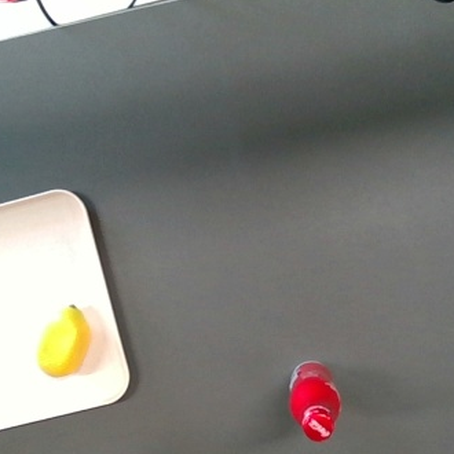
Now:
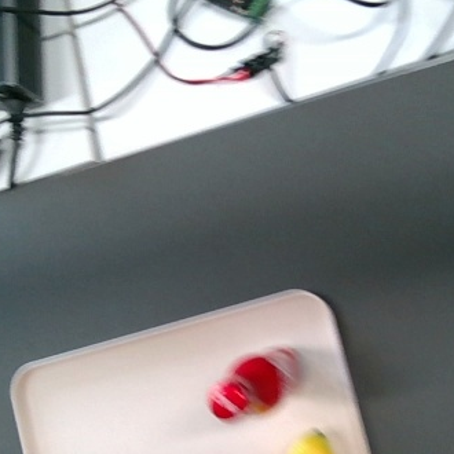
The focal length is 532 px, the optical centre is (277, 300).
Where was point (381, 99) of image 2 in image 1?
[131, 28]
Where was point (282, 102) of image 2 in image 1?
[47, 24]
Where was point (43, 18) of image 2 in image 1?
out of view
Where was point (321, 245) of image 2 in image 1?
[79, 151]
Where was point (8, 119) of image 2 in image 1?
out of view
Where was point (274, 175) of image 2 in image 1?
[40, 88]
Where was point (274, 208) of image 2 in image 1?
[40, 117]
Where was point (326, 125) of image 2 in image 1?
[85, 47]
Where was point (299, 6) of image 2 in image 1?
out of view
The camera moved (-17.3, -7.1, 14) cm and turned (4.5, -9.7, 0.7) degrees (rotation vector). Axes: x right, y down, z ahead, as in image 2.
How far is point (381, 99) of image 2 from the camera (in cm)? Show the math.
In image 1: (131, 28)
Lens distortion: small
With the camera's turn undone = (131, 28) rotated by (-4.5, 9.7, -0.7) degrees = (225, 87)
Shift in x = 225 - 381 = -156 px
Pixels from centre = 225 - 277 = -52 px
Depth = (focal length · move right - pixels from centre · move ahead) / shift = (532 · (-17.3) - (-52) · 14) / (-156) = (-9203.6 - (-728)) / (-156) = -8475.6 / (-156) = 54.3 cm
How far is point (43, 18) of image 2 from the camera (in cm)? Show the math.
In image 1: out of view, so can't triangulate
Depth by eye ≈ 61.0 cm
